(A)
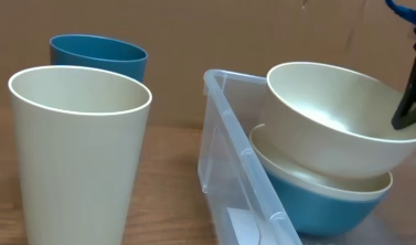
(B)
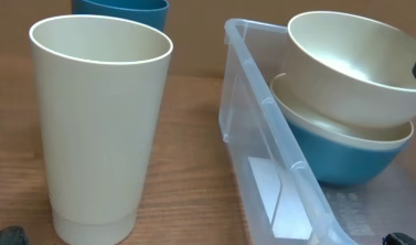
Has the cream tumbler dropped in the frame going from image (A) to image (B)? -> No
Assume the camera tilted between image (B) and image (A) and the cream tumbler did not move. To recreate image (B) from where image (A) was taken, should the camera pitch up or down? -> Down
